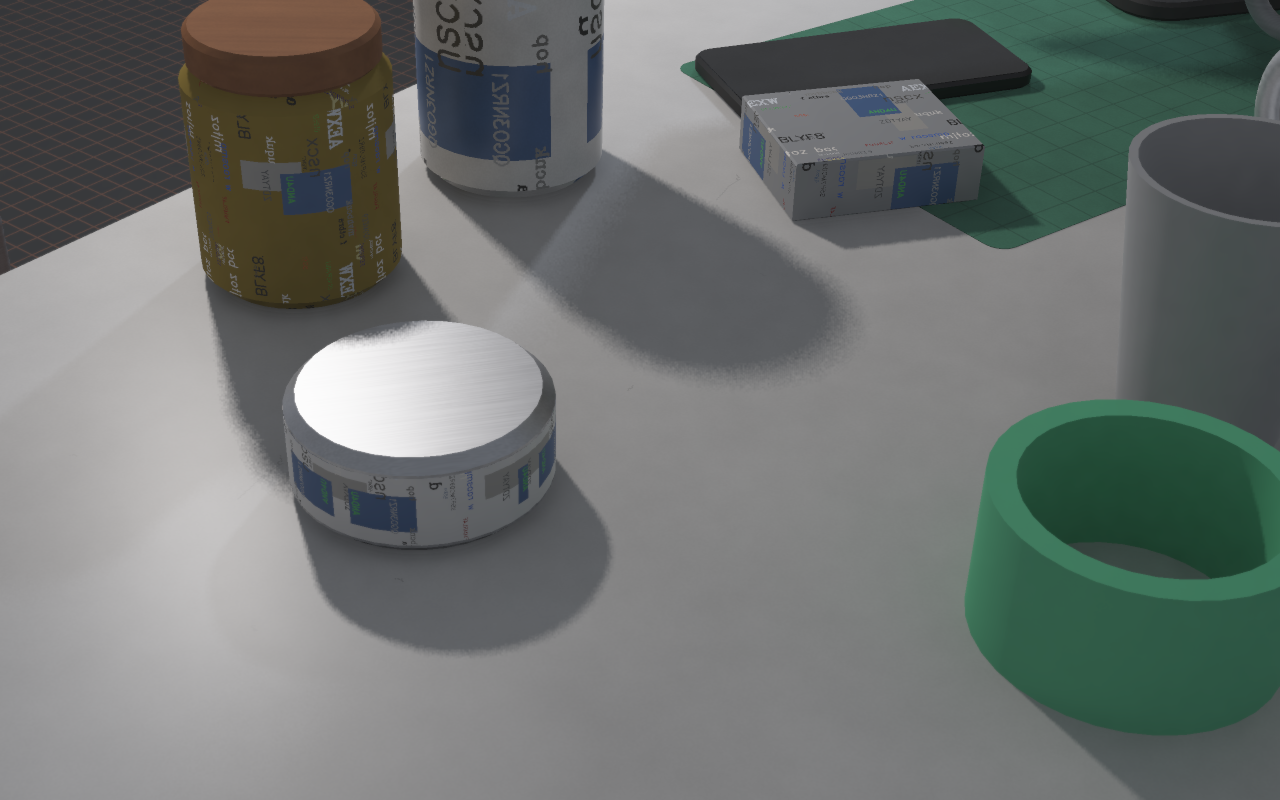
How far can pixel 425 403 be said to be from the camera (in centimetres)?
55.1

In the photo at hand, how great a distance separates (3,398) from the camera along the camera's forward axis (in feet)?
1.997

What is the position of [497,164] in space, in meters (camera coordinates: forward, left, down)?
(0.724, 0.058, -0.095)

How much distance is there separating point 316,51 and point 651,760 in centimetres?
27.7

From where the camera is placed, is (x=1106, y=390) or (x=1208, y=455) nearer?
(x=1208, y=455)

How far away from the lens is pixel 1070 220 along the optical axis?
2.408 ft

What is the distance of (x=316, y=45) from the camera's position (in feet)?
2.013

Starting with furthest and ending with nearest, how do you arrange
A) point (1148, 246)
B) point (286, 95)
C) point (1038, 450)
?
point (286, 95)
point (1148, 246)
point (1038, 450)

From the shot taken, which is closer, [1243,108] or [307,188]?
[307,188]

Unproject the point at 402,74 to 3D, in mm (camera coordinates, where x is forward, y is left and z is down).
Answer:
(2833, 376, -515)

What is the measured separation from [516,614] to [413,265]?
0.686 ft

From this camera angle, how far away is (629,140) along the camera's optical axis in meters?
0.786

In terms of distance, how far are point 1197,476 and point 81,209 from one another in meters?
2.135

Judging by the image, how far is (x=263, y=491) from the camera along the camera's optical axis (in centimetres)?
56.9

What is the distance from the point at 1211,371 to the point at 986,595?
0.124 m

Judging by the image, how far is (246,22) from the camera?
0.629 meters

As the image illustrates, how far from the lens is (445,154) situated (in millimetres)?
732
